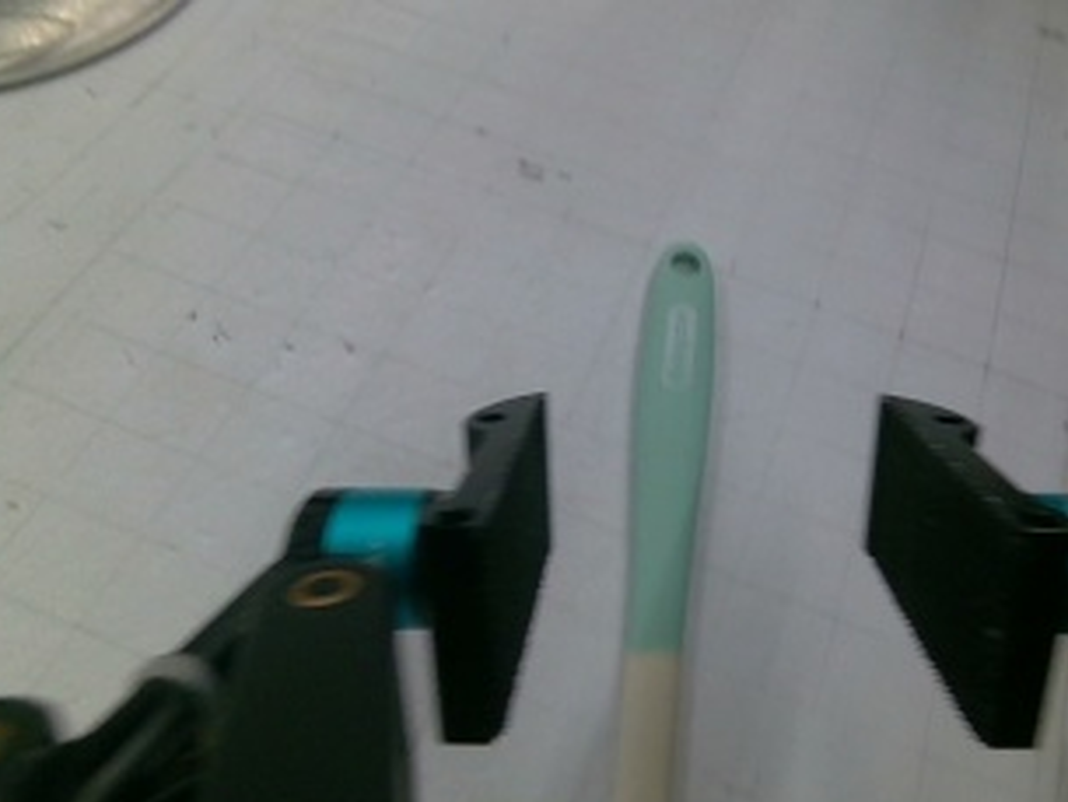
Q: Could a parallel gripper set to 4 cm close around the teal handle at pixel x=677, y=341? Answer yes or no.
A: Yes.
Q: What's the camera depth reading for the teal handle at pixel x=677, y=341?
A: 19.6 cm.
